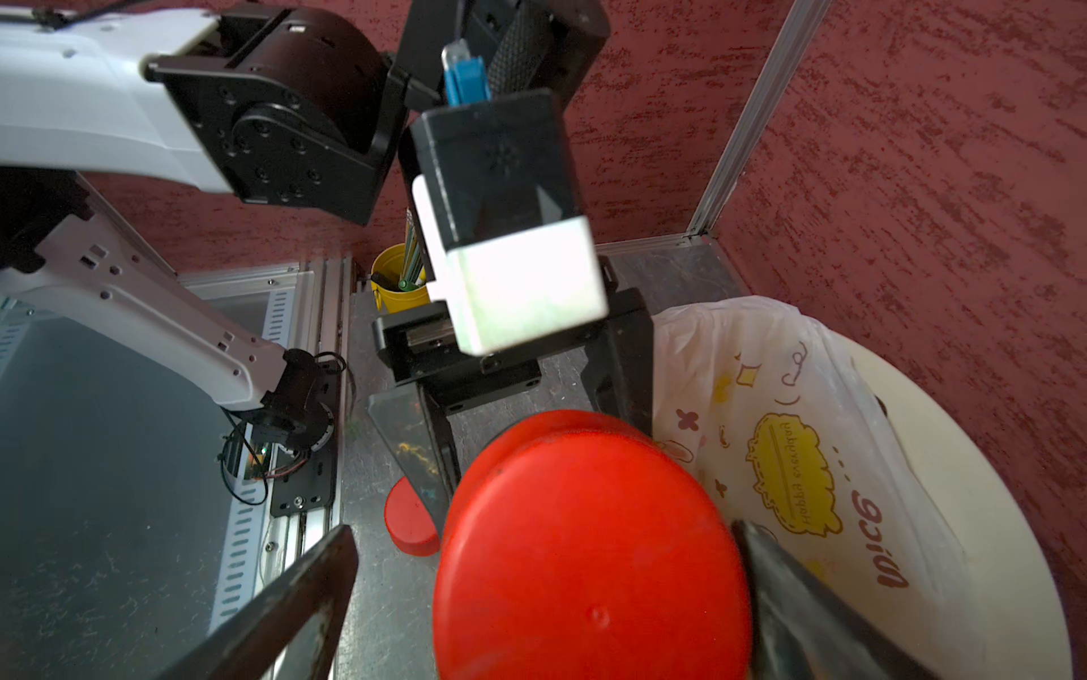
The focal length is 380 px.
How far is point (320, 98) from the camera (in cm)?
15.0
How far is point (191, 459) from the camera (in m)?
0.497
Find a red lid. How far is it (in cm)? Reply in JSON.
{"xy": [590, 572], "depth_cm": 7.5}
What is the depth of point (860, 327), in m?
0.553
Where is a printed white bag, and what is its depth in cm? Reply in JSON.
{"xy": [771, 423], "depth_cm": 33.6}
